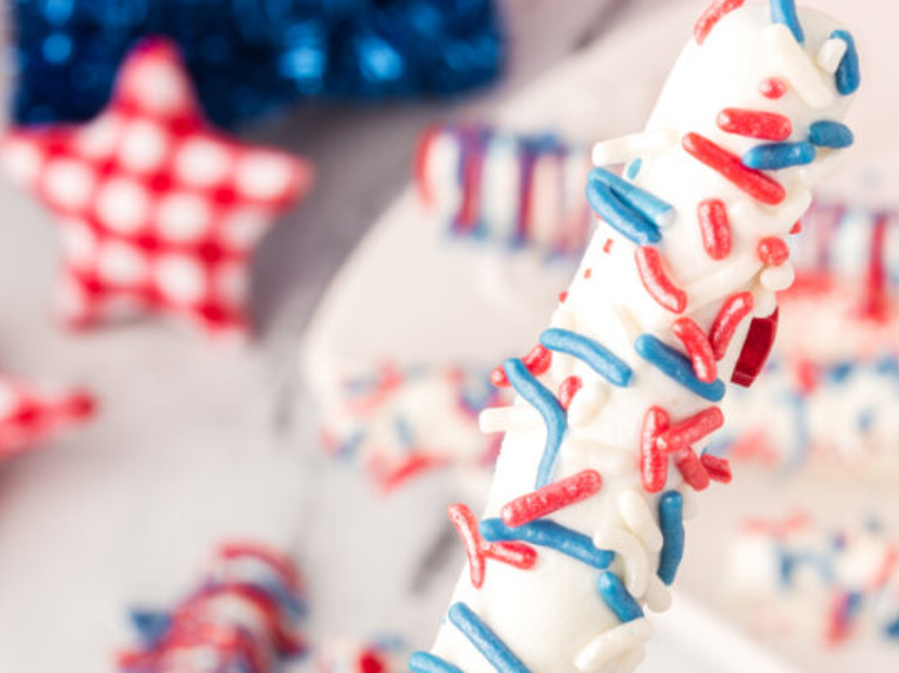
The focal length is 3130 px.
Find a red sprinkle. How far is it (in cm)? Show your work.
Location: (734, 171)
Edges: (683, 136), (779, 201)
Apparent span = sqrt((779 - 683)^2 + (201 - 136)^2) = 116 px
True span: about 1.0 cm
Distance from the camera = focal length * true span / apparent span = 3130 * 1.0 / 116 = 27.0 cm
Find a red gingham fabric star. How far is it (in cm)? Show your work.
Location: (154, 198)
Edges: (82, 126), (246, 328)
Apparent span = sqrt((246 - 82)^2 + (328 - 126)^2) = 260 px
True span: about 4.0 cm
Distance from the camera = focal length * true span / apparent span = 3130 * 4.0 / 260 = 48.2 cm
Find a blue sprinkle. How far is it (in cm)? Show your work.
Location: (549, 539)
Edges: (484, 523), (611, 556)
Apparent span = sqrt((611 - 484)^2 + (556 - 523)^2) = 131 px
True span: about 1.2 cm
Distance from the camera = focal length * true span / apparent span = 3130 * 1.2 / 131 = 28.7 cm
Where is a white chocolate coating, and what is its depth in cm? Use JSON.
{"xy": [539, 645], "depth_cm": 29.2}
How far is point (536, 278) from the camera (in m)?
0.484
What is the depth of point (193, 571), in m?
0.470
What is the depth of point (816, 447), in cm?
45.2
